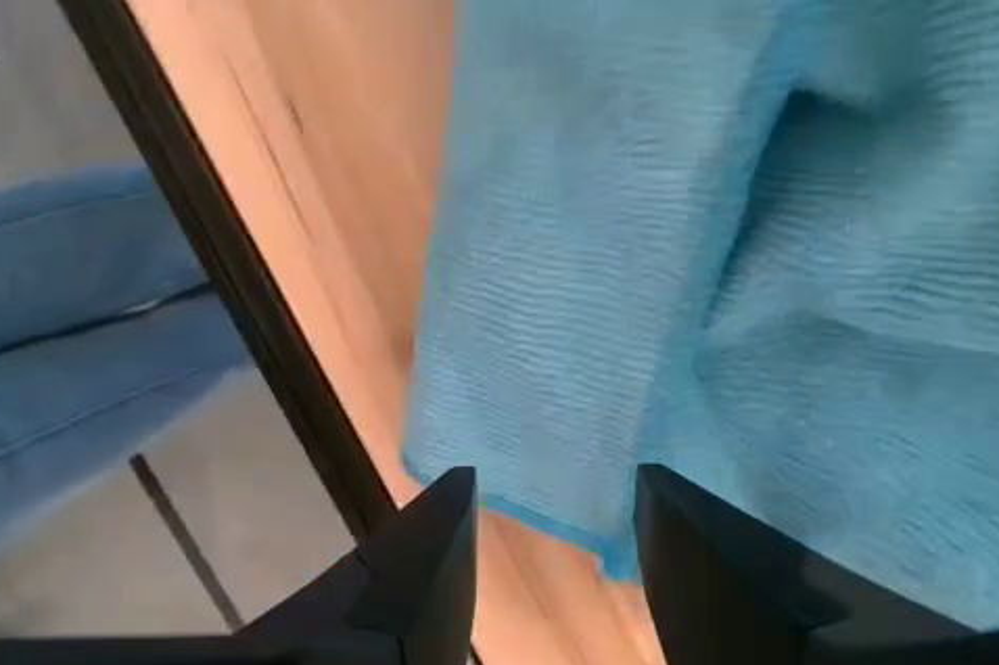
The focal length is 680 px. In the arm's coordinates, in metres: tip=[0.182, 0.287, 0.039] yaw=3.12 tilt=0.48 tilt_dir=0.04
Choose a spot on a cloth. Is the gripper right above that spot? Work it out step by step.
Cloth: pixel (791, 268)
Spot straight below the gripper: (624, 419)
Gap right in the image ~ 0.025 m
Gap up in the image ~ 0.032 m
Image right, in the arm's axes = (cos(yaw), sin(yaw)) = (cos(3.12), sin(3.12)) = (-1.000, 0.022)
Image up, in the arm's axes = (-sin(yaw), cos(yaw)) = (-0.022, -1.000)
Move = gap right * image right + gap up * image up = 0.025 * (-1.000, 0.022) + 0.032 * (-0.022, -1.000) = (-0.026, -0.031) m
New position = tip + move = (0.182, 0.287) + (-0.026, -0.031) = (0.156, 0.256) m
Distance to move = sqrt((-0.026)**2 + (-0.031)**2) = 0.040 m
Lined up (within 0.02 m)? 0.040 >= 0.02, so no
